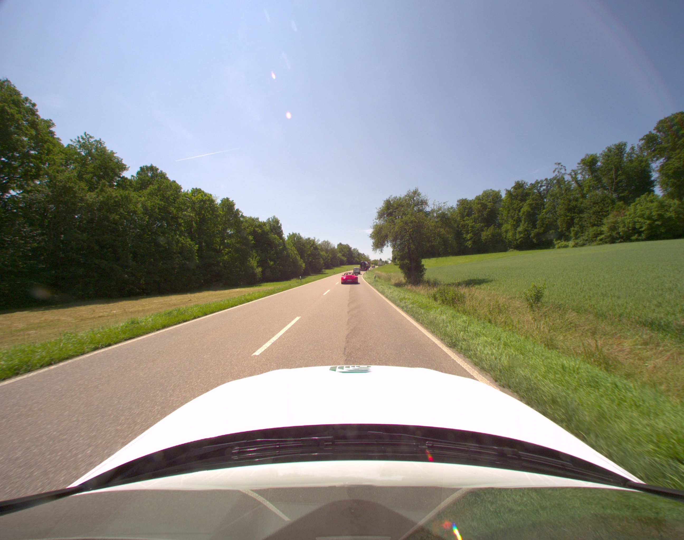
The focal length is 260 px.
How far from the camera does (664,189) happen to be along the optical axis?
70.1 m

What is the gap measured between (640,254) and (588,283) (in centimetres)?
3032

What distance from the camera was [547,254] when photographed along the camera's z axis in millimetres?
60784

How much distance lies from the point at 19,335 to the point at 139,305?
11.0m

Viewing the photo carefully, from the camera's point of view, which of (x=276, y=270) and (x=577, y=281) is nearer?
(x=577, y=281)

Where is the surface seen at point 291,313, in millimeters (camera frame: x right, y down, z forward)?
(-1996, 1620, 9324)

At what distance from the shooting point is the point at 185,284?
41.5 m

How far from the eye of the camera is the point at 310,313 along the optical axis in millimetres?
9318

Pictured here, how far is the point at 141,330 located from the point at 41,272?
32848 mm

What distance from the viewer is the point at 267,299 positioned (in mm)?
14701

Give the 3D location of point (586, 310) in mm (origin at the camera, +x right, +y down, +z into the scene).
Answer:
(11075, 1912, 11826)

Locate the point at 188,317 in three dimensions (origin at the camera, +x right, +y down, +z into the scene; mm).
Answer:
(-5472, 1670, 8869)

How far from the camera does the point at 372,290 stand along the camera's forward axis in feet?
61.8

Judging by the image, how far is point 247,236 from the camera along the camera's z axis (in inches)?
2233

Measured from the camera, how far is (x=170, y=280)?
39.4 m

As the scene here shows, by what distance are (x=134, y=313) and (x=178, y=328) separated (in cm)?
1437

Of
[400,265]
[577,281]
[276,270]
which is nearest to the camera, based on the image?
[577,281]

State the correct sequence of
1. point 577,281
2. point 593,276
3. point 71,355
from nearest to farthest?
point 71,355 < point 577,281 < point 593,276

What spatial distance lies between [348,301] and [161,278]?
37.6 m

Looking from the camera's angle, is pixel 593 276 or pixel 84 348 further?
pixel 593 276

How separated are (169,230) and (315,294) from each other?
35745mm

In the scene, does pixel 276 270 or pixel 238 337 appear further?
pixel 276 270

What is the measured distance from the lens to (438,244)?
1015 inches
